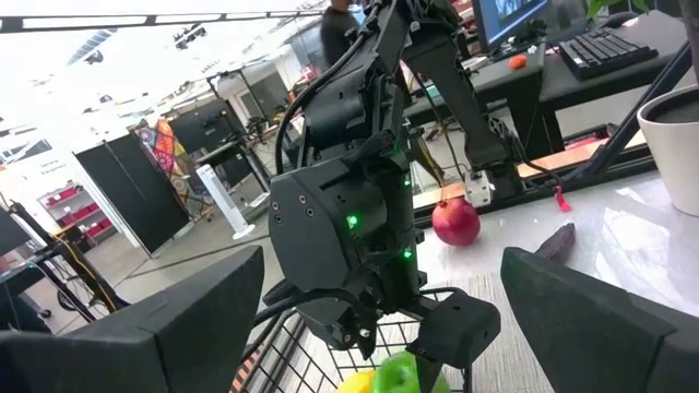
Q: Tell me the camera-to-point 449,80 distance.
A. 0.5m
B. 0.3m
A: A. 0.5m
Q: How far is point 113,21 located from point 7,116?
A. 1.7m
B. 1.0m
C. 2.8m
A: A. 1.7m
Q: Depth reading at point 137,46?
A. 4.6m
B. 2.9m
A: A. 4.6m
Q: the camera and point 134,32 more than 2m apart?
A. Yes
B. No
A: A. Yes
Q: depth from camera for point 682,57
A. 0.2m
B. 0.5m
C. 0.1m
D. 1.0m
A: B. 0.5m
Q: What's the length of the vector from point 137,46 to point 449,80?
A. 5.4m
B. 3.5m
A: A. 5.4m
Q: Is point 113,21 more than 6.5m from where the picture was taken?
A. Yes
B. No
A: B. No
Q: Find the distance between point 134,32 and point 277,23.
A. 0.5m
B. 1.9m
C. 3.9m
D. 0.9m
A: B. 1.9m
